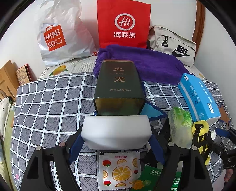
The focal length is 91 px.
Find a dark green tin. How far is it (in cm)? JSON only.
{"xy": [118, 88], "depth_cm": 13.7}
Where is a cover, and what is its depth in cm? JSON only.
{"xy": [44, 102], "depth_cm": 18.5}
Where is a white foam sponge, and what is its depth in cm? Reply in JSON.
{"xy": [116, 132], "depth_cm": 9.2}
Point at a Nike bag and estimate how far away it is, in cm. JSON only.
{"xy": [174, 47], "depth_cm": 32.2}
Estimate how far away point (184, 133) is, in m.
0.106
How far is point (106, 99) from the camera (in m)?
0.130
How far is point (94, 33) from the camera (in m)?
0.325
